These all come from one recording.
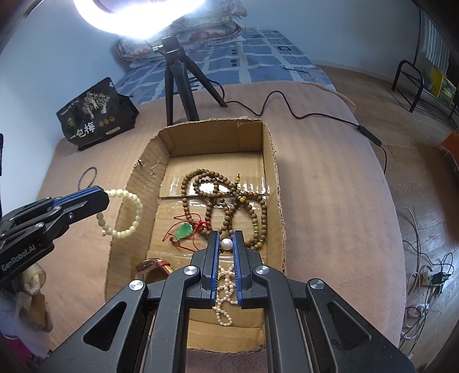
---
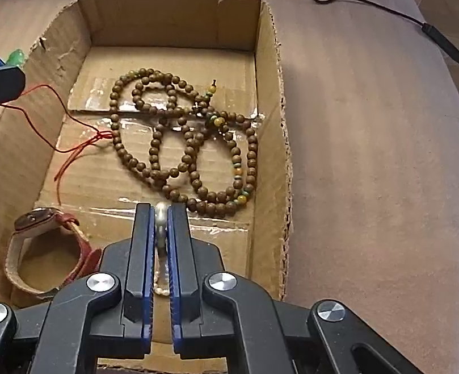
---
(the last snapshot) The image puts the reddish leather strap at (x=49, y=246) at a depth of 21.1 centimetres.
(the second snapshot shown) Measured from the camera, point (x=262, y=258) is 19.9 centimetres away.
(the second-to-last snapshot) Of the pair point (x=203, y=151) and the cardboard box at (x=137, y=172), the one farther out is point (x=203, y=151).
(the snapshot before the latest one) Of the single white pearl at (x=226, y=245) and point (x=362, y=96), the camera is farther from point (x=362, y=96).
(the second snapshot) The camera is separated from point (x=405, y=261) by 23.2 centimetres.
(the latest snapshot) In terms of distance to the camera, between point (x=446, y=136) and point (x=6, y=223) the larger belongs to point (x=446, y=136).
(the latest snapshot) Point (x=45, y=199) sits 22.9 centimetres from the camera.
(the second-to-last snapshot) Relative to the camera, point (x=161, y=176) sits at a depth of 26.4 centimetres.
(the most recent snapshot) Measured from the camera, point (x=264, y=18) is 24.7 centimetres away.
